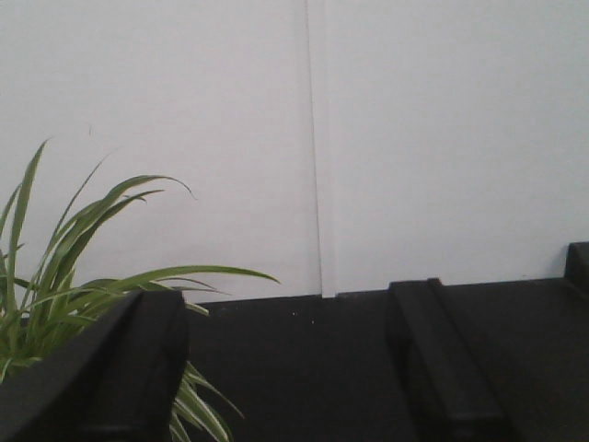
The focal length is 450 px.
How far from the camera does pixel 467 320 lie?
9.9 cm

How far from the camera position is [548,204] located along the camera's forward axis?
79.9 centimetres

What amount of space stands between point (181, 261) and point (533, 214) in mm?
630

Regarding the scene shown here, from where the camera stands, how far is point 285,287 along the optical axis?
2.762 feet

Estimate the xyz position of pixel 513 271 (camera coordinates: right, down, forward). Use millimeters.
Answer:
(419, 128, 840)

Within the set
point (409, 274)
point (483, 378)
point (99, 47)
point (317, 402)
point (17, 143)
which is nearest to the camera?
point (483, 378)

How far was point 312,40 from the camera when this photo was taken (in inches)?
27.69

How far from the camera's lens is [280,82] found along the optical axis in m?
0.722

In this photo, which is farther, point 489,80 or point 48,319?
point 489,80

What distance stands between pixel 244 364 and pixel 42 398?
2.097 feet

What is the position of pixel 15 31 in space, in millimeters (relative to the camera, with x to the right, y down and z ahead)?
(-408, -257, 691)

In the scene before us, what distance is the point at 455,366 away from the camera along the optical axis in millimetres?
85

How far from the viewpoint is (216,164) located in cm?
76.4

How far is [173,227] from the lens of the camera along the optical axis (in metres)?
0.799

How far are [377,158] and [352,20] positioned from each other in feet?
0.731

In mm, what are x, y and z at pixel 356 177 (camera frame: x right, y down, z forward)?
(123, -42, 776)

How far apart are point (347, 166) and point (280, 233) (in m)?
0.168

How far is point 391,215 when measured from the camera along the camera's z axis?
80.0 centimetres

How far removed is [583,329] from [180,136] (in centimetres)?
69.8

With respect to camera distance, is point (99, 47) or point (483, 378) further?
point (99, 47)

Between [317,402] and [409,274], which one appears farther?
[409,274]

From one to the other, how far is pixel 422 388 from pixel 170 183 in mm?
724

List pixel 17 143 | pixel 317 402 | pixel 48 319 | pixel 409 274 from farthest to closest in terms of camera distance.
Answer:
pixel 409 274, pixel 17 143, pixel 317 402, pixel 48 319
